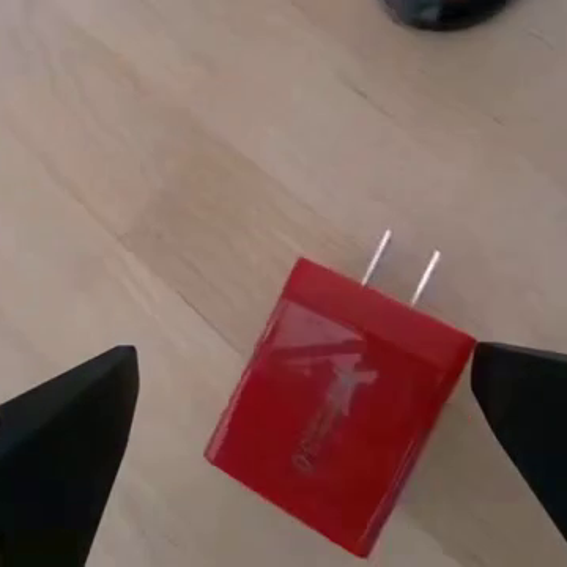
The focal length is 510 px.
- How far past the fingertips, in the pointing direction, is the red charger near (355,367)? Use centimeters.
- 0.7 cm
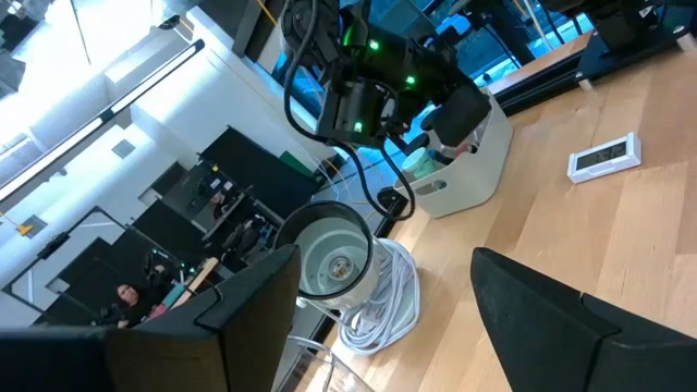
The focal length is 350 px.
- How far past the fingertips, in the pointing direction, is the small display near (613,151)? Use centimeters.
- 25.3 cm
